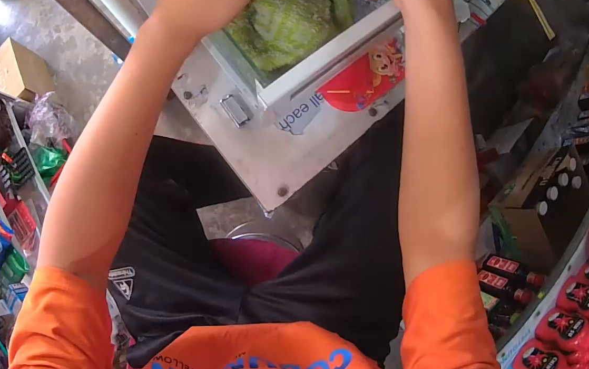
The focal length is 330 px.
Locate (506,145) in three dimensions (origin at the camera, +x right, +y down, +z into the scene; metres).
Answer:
(0.812, -0.120, 1.040)

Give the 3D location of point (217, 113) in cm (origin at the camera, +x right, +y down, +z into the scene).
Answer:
(-9.5, -8.7, 38.5)

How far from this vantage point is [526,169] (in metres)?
0.794

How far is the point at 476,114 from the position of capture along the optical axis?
1248mm

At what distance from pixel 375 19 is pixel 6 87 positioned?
1508mm

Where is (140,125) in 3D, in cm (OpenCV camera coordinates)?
(-12.1, -4.4, 23.3)

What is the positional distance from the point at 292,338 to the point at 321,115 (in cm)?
26.4

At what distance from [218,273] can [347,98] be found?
0.331 m

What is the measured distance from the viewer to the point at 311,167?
1.293 ft

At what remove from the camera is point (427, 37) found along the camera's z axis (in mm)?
215

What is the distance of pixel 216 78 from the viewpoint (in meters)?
0.391

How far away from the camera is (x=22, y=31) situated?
3.954ft

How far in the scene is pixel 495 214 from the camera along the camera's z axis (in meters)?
0.842

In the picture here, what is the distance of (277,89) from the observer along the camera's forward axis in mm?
242

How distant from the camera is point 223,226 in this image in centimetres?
130.1

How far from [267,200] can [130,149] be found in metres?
0.189

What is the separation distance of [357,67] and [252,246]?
344mm
